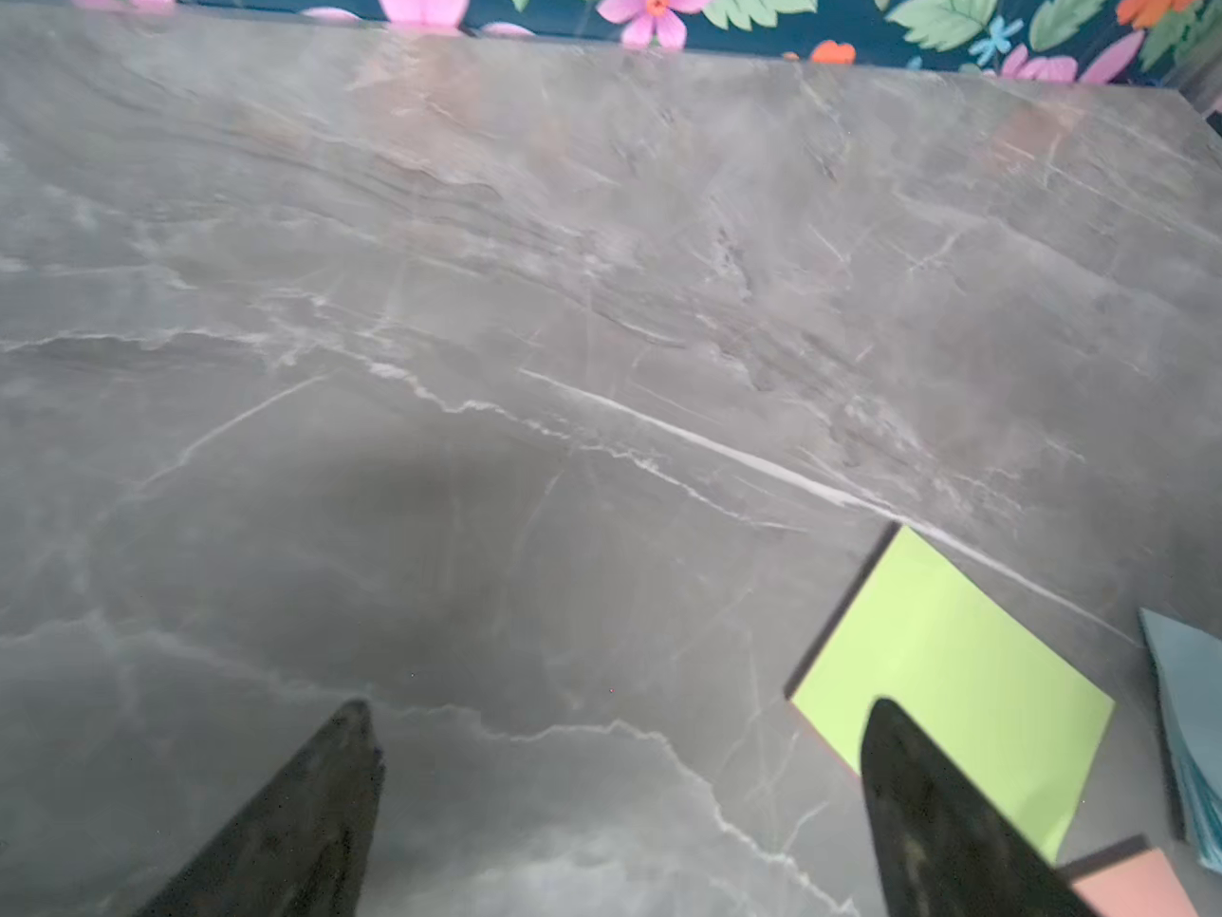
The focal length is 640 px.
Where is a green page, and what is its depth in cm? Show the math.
Location: (924, 645)
Opposite edges: (839, 622), (1086, 780)
Apparent size = sqrt((1086 - 839)^2 + (780 - 622)^2) = 293 px
Actual size ≈ 8.8 cm
Depth = focal length * actual size / apparent size = 640 * 8.8 / 293 = 19.2 cm
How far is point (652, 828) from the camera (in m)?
0.162
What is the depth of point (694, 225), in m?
0.280
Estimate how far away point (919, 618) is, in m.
0.211
